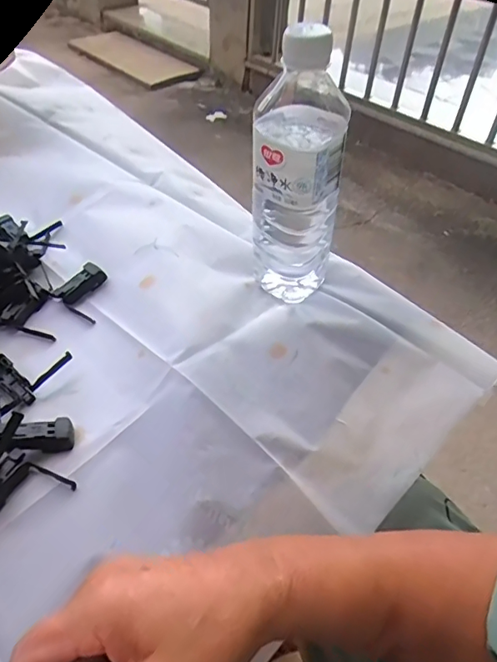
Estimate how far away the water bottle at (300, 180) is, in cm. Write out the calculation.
Edges: (316, 22), (277, 298)
Actual span ≈ 21.9 cm
Span in the image = sqrt((316 - 277)^2 + (298 - 22)^2) = 279 px
Focal length ≈ 510 px
Distance = focal length * actual span / span in the image = 510 * 21.9 / 279 = 40.0 cm
